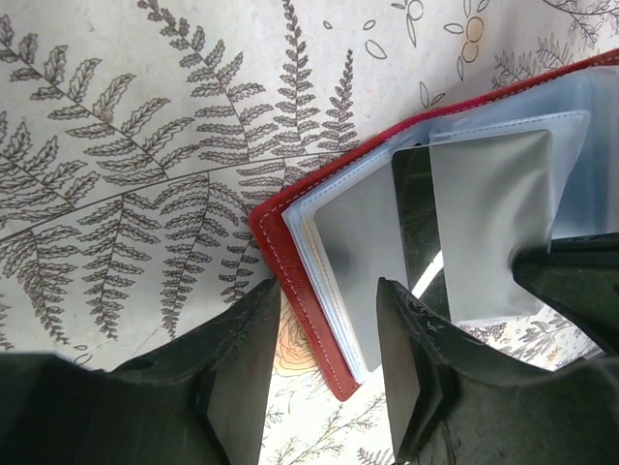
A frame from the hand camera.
Query: Need to know how much deeper the point at (317, 55) is than the point at (196, 339).
Result: About 4.1 cm.
Query: Could you tell me how far apart the point at (196, 339) and the point at (388, 206) really are?
Result: About 9.0 cm.
Query: How distant is the point at (187, 284) from the point at (435, 186)?
Result: About 9.5 cm.
Query: Along the viewing direction, how far away is the point at (435, 186)?
Result: About 15.5 cm.
Query: Report the point-to-point distance between the point at (317, 55) and the point at (305, 328).
Result: About 9.8 cm.
Query: The point at (613, 271) closer than 29 cm to the lens? Yes or no?
Result: Yes.
